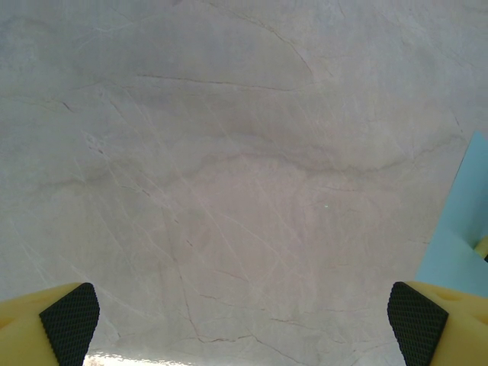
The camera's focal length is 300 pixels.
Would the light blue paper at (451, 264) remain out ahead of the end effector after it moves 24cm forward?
no
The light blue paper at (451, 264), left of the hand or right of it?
Right!
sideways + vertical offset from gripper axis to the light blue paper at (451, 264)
19.4cm to the right and 11.4cm down
